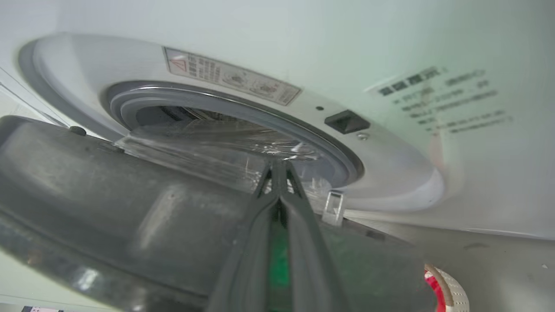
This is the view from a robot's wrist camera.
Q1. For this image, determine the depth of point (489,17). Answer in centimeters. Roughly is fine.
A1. About 5 centimeters.

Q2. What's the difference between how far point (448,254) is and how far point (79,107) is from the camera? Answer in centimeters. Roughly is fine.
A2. About 20 centimeters.

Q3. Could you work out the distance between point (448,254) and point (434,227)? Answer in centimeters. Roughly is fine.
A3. About 6 centimeters.

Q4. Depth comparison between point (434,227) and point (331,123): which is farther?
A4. Point (434,227).

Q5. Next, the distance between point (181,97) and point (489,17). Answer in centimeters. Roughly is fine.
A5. About 17 centimeters.

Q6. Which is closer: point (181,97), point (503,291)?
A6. Point (181,97).

